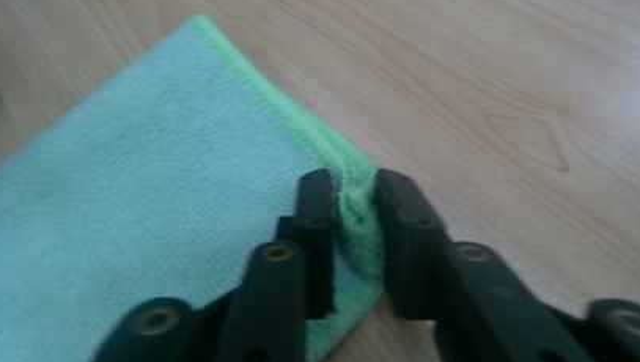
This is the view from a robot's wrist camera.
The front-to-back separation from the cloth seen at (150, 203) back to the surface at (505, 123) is 23 mm.
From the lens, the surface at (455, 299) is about 60 mm away.
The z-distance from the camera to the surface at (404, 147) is 122 mm.
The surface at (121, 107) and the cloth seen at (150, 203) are 37 mm apart.
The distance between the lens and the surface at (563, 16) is 138 mm.
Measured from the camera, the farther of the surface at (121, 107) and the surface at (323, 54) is the surface at (323, 54).
